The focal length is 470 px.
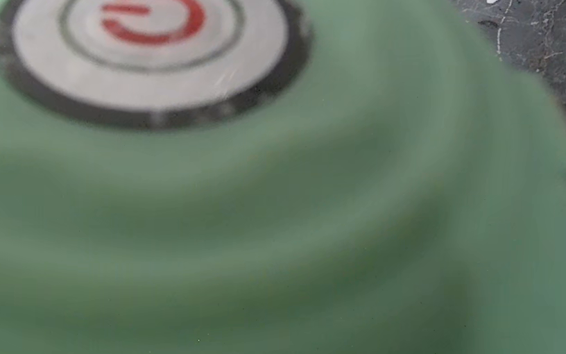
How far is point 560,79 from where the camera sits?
29.5 cm

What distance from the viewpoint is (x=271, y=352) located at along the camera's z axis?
76 millimetres

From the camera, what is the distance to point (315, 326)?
0.081 metres

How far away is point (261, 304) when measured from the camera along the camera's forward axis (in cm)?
7.9

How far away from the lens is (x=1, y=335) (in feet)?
0.217
